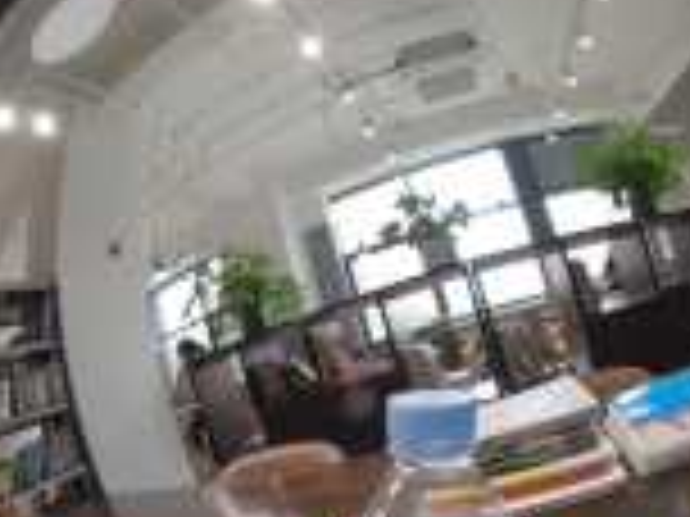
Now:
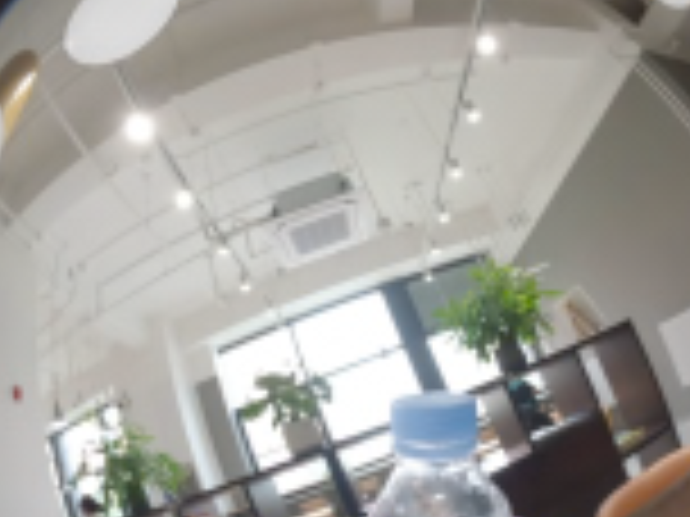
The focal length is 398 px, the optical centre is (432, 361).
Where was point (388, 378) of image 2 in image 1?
[501, 231]
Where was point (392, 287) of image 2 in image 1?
[512, 147]
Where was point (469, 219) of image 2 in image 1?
[593, 90]
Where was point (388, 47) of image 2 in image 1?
out of view
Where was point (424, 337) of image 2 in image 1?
[541, 196]
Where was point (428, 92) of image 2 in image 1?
out of view
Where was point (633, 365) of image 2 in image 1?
out of view
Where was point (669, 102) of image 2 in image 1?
out of view
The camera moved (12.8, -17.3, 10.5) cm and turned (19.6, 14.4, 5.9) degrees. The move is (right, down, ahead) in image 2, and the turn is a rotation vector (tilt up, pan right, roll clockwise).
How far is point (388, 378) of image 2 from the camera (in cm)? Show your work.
Same point in image 1: (501, 231)
Lens distortion: small
With the camera's turn undone = (501, 231) rotated by (-19.6, -14.4, -5.9) degrees = (392, 371)
Disparity in y = 371 - 378 = -7 px, too small to triangulate
Depth ≈ 617.4 cm
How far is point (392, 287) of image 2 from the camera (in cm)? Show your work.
Same point in image 1: (512, 147)
Lens distortion: too large to triangulate
Depth ≈ 648.0 cm
